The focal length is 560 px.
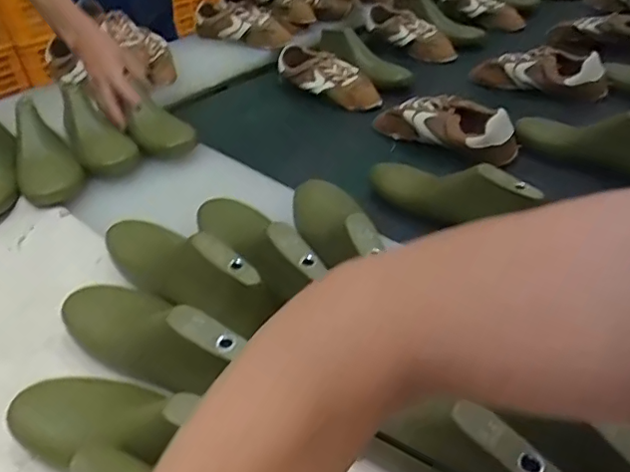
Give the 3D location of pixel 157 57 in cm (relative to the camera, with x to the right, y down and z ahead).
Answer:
(-31.6, -36.1, 113.7)

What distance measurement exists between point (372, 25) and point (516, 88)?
42.1cm

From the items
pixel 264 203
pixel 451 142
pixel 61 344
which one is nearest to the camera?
pixel 61 344

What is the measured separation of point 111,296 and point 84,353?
0.195 feet

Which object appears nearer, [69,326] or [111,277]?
[69,326]

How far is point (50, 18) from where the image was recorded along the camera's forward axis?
0.929 m

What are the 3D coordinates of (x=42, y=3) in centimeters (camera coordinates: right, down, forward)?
(-44.4, -37.9, 92.4)

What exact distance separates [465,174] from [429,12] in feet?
2.804

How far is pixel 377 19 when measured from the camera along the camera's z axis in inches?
53.27

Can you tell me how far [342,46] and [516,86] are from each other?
373 millimetres

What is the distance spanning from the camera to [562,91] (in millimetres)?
1067

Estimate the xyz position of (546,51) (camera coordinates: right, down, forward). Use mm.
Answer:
(451, -359, 1074)

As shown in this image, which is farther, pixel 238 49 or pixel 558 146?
pixel 238 49

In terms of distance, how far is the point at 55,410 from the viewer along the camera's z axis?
0.465 meters

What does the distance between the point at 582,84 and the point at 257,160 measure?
2.072 ft

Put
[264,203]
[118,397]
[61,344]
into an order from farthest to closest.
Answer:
[264,203]
[61,344]
[118,397]

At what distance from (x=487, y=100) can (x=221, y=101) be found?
571mm

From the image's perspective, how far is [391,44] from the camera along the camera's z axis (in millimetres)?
1355

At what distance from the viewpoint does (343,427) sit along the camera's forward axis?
0.210 m

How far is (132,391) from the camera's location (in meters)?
0.480

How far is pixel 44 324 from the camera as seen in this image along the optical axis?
22.56 inches

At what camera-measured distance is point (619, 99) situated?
41.41 inches

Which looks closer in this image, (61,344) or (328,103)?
(61,344)
